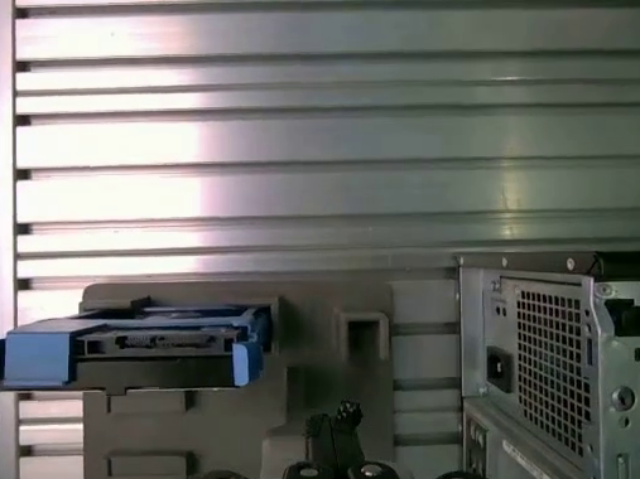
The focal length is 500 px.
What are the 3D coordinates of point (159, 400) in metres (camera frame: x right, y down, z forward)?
(-0.109, 0.109, 0.334)

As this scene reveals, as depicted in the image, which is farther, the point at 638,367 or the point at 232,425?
the point at 232,425

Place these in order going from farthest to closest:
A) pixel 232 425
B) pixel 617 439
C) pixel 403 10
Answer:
1. pixel 403 10
2. pixel 232 425
3. pixel 617 439

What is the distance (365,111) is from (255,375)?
229mm

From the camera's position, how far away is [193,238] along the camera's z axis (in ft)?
1.169

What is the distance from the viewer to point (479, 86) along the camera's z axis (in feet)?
1.218

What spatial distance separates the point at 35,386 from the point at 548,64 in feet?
1.261

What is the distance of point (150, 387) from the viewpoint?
0.658 feet

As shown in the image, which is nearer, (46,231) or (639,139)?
(46,231)

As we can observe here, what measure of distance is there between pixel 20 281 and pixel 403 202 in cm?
28.3

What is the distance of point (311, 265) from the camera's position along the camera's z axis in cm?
36.0

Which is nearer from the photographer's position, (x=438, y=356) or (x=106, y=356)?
(x=106, y=356)

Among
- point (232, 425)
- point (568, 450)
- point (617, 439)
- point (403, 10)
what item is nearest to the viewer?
point (617, 439)

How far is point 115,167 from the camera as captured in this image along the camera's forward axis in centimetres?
35.6

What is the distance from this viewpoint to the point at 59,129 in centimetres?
35.5

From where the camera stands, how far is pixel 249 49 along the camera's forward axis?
362 millimetres

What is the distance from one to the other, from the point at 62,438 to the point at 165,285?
133 millimetres

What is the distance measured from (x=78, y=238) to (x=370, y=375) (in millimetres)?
230

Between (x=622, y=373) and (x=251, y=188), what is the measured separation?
25.0 centimetres

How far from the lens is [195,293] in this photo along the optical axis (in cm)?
34.8

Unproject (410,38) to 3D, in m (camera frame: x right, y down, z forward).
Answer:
(0.066, -0.147, 0.369)

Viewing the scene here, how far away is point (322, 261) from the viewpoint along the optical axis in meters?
0.361

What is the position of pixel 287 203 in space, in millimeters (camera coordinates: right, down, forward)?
(-24, -26, 361)
